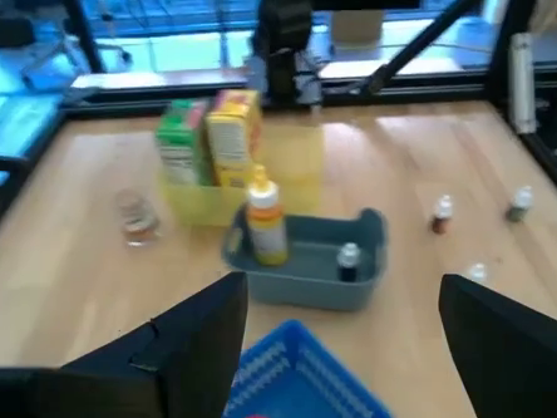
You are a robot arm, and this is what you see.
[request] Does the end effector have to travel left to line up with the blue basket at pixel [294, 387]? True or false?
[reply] True
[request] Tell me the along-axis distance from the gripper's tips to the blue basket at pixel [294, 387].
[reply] About 17.9cm, forward only.
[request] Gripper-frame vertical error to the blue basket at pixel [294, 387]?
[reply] The gripper should go 19.6cm down.
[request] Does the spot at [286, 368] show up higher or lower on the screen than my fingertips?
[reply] The spot at [286, 368] is lower in the image.
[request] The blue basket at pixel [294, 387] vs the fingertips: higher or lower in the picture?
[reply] The blue basket at pixel [294, 387] is lower in the picture.
